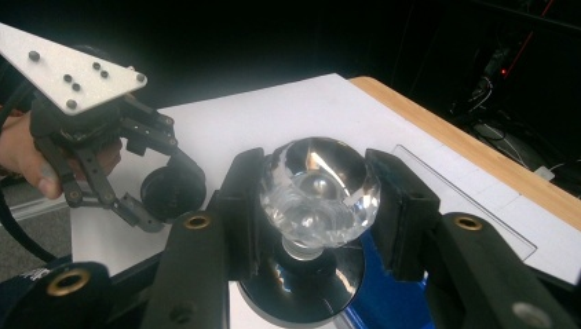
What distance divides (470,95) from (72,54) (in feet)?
6.382

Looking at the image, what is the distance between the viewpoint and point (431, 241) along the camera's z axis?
7.2cm

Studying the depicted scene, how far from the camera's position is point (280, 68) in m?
1.354

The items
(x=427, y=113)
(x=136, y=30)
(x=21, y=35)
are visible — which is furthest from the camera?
(x=136, y=30)

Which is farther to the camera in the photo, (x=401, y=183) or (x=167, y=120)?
(x=167, y=120)

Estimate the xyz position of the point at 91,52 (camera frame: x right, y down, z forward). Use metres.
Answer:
(-0.148, -0.083, 0.220)

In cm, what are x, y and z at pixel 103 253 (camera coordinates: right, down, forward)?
(-17.7, 8.5, 28.1)

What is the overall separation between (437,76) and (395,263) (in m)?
1.554

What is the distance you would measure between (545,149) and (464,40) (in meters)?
0.792

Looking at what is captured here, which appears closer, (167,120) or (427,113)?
(167,120)

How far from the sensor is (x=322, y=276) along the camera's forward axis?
0.101 meters

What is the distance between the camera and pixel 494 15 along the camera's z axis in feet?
3.520

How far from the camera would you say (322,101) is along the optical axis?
537 mm

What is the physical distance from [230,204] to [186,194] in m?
0.200

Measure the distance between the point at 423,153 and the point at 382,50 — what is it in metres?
1.161

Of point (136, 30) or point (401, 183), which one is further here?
point (136, 30)

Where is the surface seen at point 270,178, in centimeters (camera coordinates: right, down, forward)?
(-0.6, 0.4, 8.6)

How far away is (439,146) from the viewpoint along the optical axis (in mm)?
459

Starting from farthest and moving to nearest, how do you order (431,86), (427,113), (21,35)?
(431,86) > (427,113) > (21,35)

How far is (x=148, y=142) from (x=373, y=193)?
245mm

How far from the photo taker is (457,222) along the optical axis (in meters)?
0.069

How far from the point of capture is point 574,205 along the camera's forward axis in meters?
0.407

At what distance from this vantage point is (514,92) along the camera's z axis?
1708 mm
